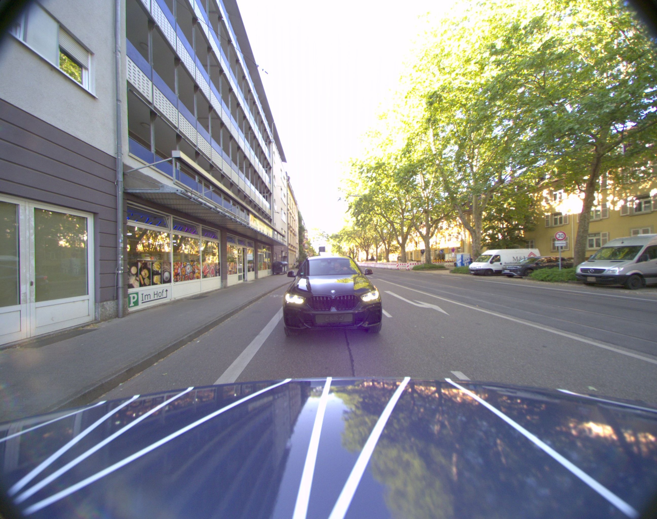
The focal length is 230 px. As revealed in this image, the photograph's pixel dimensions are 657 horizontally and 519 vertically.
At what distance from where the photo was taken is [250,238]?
16277 millimetres

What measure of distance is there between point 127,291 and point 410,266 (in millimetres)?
37050

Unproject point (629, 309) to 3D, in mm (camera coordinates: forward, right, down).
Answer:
(6935, 9003, 1409)

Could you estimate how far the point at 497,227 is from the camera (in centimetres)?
3085

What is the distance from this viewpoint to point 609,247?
12.2m

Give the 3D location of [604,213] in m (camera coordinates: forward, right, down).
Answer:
(22.57, 26.90, -4.77)

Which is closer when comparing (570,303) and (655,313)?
(655,313)

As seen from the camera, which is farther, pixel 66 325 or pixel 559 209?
pixel 559 209

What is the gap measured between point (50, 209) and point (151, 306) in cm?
356

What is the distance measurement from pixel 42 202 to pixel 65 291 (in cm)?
174

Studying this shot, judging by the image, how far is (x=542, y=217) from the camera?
28994mm

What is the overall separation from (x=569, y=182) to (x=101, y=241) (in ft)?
93.4

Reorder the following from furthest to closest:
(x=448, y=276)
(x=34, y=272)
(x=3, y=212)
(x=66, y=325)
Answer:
(x=448, y=276) → (x=66, y=325) → (x=34, y=272) → (x=3, y=212)

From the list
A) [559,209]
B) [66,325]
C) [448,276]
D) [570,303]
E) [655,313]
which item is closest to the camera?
[66,325]

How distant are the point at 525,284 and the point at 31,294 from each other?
19.9 meters

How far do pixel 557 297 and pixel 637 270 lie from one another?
577 centimetres

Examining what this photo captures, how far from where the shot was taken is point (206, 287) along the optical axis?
33.9 feet

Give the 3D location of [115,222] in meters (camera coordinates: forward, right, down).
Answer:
(5.52, -5.13, -0.95)

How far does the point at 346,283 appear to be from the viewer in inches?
198

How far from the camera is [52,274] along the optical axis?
4456mm

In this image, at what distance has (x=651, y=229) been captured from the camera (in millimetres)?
19401

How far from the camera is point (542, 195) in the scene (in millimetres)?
28934

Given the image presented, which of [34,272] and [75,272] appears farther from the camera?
[75,272]
